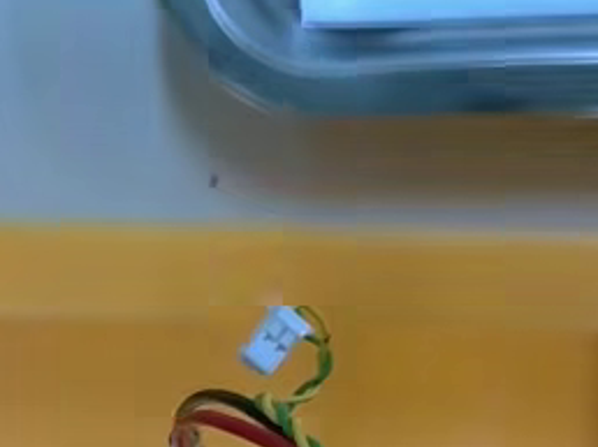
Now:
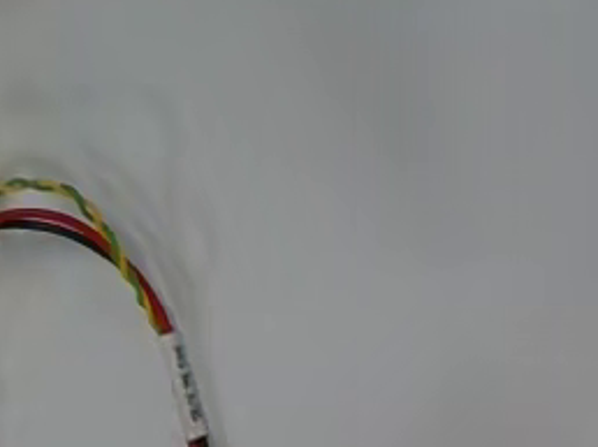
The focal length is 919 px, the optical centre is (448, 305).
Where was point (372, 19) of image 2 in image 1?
out of view
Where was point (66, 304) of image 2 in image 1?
out of view
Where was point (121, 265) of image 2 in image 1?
out of view
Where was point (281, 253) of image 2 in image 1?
out of view
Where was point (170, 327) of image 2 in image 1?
out of view
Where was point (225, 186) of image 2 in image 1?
out of view
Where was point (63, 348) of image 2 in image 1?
out of view
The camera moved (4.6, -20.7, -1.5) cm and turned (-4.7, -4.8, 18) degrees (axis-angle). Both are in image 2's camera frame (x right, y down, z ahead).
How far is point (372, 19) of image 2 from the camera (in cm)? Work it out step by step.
Same point in image 1: out of view, so can't triangulate
Depth by eye ~ 17.3 cm
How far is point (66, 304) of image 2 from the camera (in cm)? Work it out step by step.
Same point in image 1: out of view, so can't triangulate
Depth by eye ~ 19.1 cm
